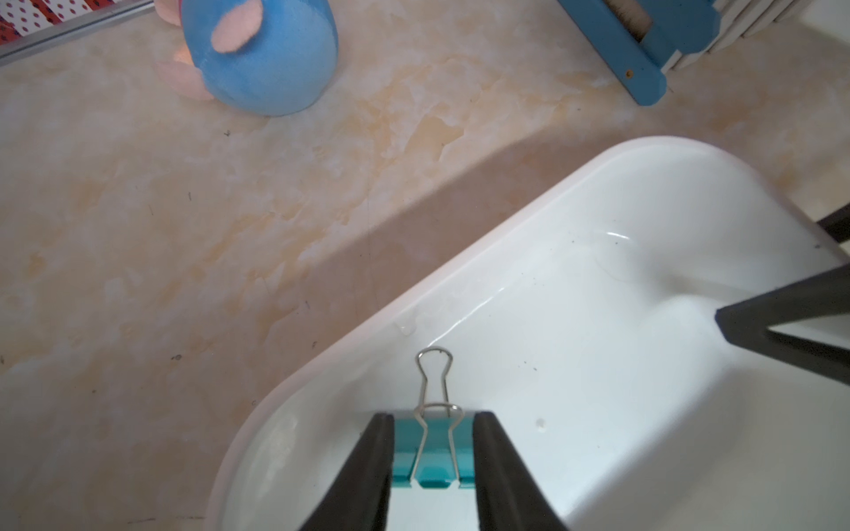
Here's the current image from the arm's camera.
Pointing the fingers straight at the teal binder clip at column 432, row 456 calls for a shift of 1 mm to the right and 50 mm down.
